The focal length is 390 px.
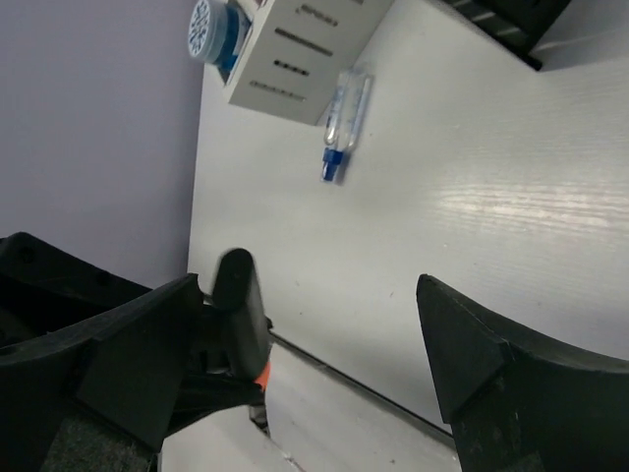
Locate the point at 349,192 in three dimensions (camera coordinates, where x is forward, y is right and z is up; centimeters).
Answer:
(45.8, 3.1, 4.8)

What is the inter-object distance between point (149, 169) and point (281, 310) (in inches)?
18.15

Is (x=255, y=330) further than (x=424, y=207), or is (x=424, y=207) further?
(x=424, y=207)

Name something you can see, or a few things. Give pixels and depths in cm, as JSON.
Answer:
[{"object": "blue-white stick", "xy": [345, 113], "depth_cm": 43.9}, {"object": "white container", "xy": [295, 54], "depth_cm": 41.7}, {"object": "blue tape roll", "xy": [209, 29], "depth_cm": 38.6}]

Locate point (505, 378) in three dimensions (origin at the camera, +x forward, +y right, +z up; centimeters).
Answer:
(7.6, 3.6, -2.9)

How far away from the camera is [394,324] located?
1.315 feet

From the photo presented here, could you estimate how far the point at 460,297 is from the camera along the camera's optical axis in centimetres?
11.5

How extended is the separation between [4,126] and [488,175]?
0.768m

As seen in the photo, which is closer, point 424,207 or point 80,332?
point 80,332

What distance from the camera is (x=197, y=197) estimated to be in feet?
2.641

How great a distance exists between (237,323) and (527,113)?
29.2cm

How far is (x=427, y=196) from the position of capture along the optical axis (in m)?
0.375

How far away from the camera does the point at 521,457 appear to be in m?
0.074

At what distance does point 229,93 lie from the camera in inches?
16.74

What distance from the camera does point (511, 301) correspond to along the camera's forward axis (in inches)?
12.24

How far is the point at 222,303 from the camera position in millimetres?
117

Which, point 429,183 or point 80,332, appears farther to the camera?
point 429,183

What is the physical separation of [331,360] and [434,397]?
0.147m
